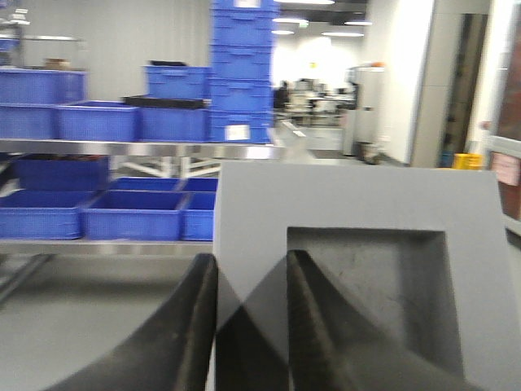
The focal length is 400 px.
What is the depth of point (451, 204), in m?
0.170
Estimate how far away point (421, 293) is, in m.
0.176
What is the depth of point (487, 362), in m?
0.158
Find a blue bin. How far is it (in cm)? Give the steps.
Location: (120, 215)
Edges: (84, 214), (181, 216)
Size in the image = √((181 − 84)² + (216 − 214)²) = 97 px
Physical size ≈ 46.8 cm
Depth = focal length × physical size / size in the image = 400 × 46.8 / 97 = 193.0 cm
